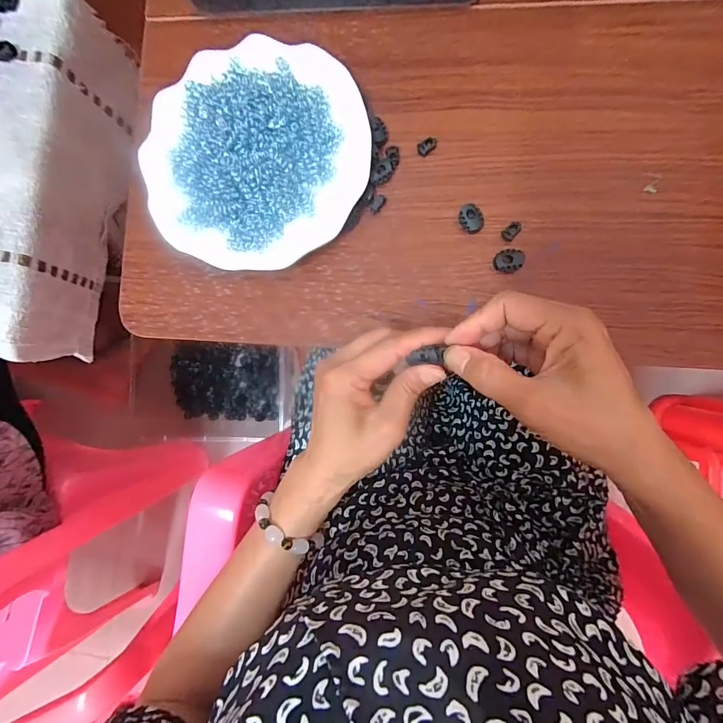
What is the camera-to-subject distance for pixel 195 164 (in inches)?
12.46

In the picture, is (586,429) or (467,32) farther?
(467,32)

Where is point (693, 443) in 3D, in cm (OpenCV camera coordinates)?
(57.5, 14.3, 69.1)

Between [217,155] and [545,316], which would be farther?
[217,155]

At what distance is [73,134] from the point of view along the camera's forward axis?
43.7cm

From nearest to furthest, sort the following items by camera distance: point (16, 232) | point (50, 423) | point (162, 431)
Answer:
point (16, 232)
point (162, 431)
point (50, 423)

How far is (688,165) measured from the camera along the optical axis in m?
0.309

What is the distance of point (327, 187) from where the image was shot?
326mm

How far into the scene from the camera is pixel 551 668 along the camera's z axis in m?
0.178

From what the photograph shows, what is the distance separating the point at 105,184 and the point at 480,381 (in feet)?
1.706

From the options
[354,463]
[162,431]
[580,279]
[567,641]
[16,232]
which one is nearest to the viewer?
[567,641]

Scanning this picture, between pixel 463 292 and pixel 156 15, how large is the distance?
1.260 feet

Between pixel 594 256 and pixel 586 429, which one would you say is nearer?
pixel 586 429

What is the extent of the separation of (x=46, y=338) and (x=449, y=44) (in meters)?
0.495

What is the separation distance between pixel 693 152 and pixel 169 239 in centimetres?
42.0

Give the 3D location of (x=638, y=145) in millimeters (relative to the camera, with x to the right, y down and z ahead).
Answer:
(218, -170, 313)

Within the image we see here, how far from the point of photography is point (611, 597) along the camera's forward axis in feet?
1.364

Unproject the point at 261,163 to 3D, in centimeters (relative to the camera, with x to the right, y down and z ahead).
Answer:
(-8.0, -15.8, 31.8)

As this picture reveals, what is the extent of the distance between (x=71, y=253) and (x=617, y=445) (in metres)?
0.556

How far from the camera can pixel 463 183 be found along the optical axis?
0.329 metres

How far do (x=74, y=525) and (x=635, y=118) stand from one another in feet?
2.656

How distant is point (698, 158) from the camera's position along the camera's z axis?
30.9cm

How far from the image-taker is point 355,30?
13.88 inches
